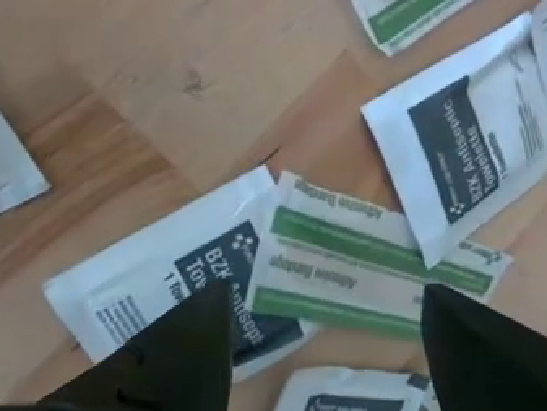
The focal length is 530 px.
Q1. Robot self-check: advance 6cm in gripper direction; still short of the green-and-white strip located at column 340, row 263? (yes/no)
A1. no

